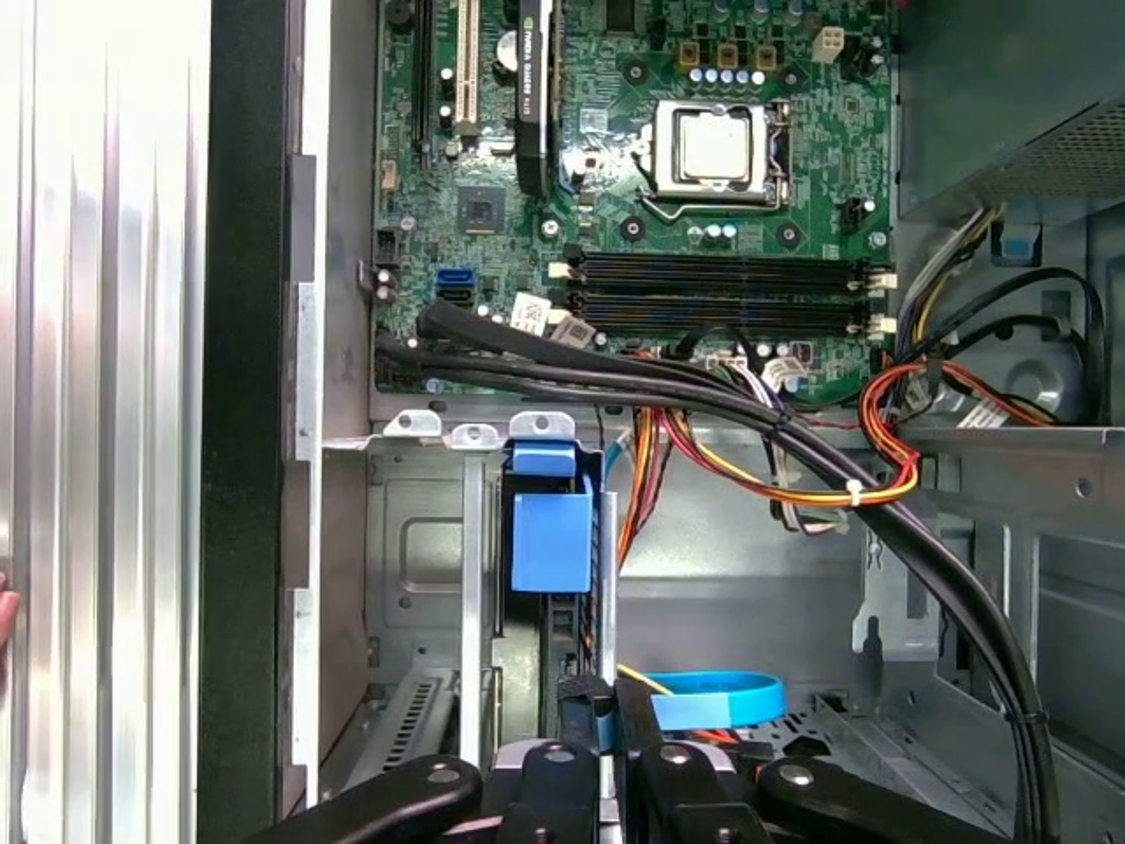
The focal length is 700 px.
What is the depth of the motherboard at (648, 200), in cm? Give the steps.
Real span ~ 24.5 cm
Edge pixels: (377, 200), (890, 200)
Span in pixels = 890 - 377 = 513 px
Depth = focal length * real span / span in pixels = 700 * 24.5 / 513 = 33.4 cm
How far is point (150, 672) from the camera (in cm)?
33.7
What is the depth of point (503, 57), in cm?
31.9
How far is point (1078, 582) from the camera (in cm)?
22.2
